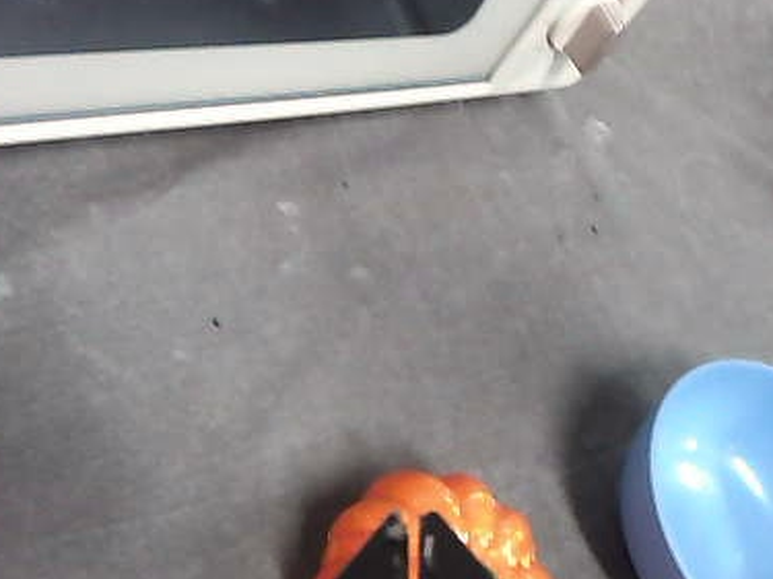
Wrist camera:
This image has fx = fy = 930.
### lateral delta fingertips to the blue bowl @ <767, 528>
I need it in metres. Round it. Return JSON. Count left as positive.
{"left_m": -0.16}

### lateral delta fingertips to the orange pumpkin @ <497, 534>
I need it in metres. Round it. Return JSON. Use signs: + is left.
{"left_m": -0.03}

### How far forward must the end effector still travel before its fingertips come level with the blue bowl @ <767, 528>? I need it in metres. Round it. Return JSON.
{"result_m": 0.28}

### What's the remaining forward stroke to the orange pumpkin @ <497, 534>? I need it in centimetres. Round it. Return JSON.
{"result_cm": 18}

